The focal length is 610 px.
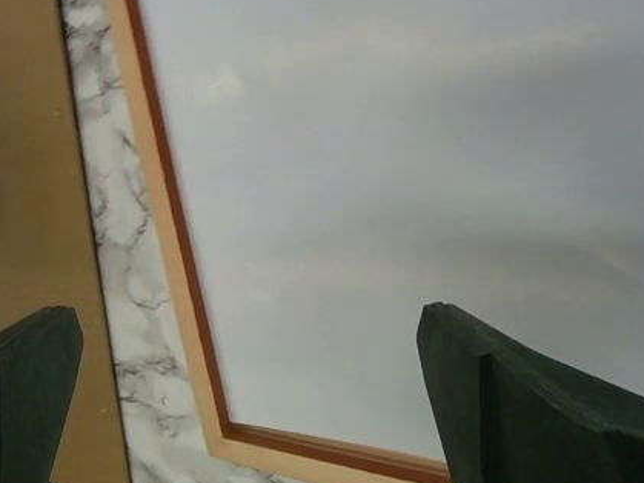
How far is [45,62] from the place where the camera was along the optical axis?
328 millimetres

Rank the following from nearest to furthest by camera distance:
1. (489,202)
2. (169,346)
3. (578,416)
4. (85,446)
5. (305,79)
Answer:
(578,416)
(489,202)
(305,79)
(169,346)
(85,446)

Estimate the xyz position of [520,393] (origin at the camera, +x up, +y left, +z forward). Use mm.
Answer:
(-23, -30, 94)

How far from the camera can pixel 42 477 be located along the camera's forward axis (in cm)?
12.0

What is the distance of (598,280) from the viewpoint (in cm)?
20.4

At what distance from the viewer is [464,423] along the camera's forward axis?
12.0 centimetres

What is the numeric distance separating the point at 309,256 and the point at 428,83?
0.296 ft

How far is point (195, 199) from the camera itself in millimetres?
296

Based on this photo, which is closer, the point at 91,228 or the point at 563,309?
the point at 563,309

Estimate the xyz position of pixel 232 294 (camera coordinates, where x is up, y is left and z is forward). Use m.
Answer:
(-0.026, 0.045, 0.300)

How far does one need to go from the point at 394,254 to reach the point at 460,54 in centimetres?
7.9

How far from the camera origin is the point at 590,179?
0.647 feet

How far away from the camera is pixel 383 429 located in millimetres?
269

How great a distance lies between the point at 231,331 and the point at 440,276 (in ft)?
0.398

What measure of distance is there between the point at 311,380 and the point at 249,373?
3.9cm

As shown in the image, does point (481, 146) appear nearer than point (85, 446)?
Yes

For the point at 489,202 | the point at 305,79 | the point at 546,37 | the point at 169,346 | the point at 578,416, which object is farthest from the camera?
the point at 169,346

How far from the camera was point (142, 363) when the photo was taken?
358 mm

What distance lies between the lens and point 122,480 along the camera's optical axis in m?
0.400

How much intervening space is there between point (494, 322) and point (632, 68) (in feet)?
0.316

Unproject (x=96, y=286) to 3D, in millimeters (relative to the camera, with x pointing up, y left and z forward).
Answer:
(-28, 138, 357)

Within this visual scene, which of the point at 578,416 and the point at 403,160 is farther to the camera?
the point at 403,160

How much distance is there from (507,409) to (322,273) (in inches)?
6.69
